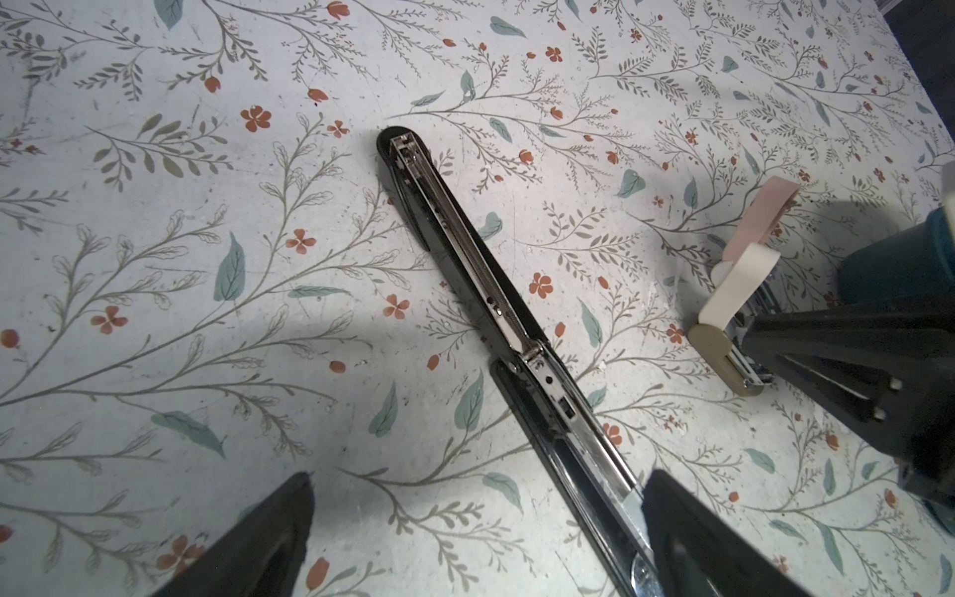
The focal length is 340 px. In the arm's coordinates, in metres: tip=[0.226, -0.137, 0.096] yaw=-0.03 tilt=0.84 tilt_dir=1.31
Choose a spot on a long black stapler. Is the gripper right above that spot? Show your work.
Long black stapler: pixel (496, 294)
Going straight down, the gripper lands at: (432, 463)
Gap right in the picture ≈ 0.028 m
Gap up in the picture ≈ 0.079 m
Picture right, in the arm's axes = (cos(yaw), sin(yaw)) = (cos(-0.03), sin(-0.03)) = (1.000, -0.030)
Picture up, in the arm's axes = (-sin(yaw), cos(yaw)) = (0.030, 1.000)
Move = gap right * picture right + gap up * picture up = 0.028 * (1.000, -0.030) + 0.079 * (0.030, 1.000) = (0.030, 0.078) m
Goal = tip + move = (0.226, -0.137) + (0.030, 0.078) = (0.256, -0.059) m
Distance to move = sqrt(0.030^2 + 0.078^2) = 0.084 m
Lined up (within 0.02 m)? 0.084 >= 0.02, so no
